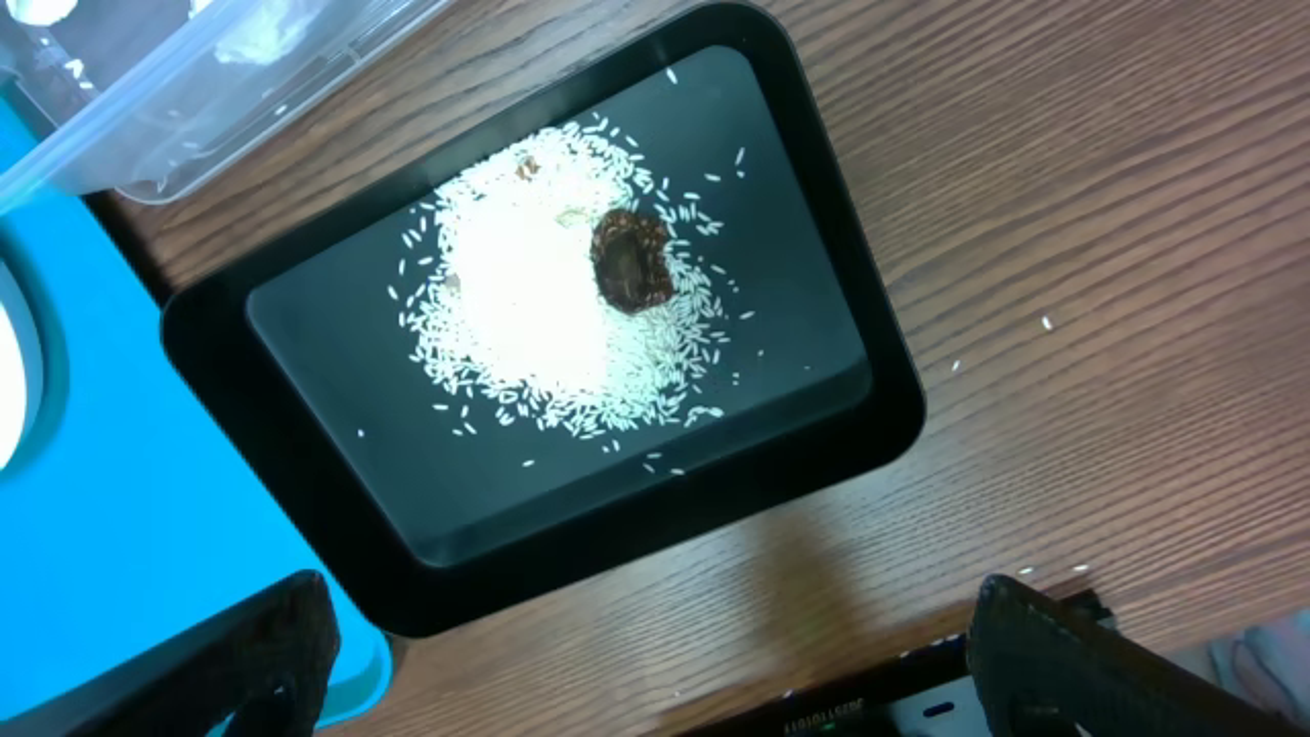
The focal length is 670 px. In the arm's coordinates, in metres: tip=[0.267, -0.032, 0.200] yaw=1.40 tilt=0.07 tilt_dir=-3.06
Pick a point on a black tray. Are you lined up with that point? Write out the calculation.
Black tray: at (447, 535)
Going straight down, the gripper lands at: (660, 278)
Offset right in the picture ≈ -0.108 m
Offset up in the picture ≈ -0.136 m
Picture right, in the arm's axes = (cos(yaw), sin(yaw)) = (cos(1.40), sin(1.40)) = (0.170, 0.985)
Picture up, in the arm's axes = (-sin(yaw), cos(yaw)) = (-0.985, 0.170)
Move = offset right × picture right + offset up × picture up = -0.108 × (0.170, 0.985) + (-0.136) × (-0.985, 0.170) = (0.116, -0.130) m
Target = tip + move = (0.267, -0.032) + (0.116, -0.130) = (0.383, -0.162) m
Distance to move = √(0.116² + (-0.130)²) = 0.174 m
Lined up (within 0.02 m)? 0.174 ≥ 0.02, so no
